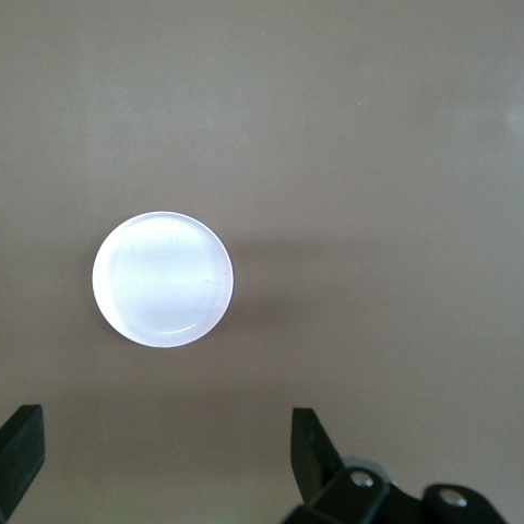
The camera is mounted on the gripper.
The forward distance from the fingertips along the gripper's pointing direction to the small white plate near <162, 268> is 411 mm.
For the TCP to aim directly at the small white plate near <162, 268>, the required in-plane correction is 37 mm left and 7 mm up.
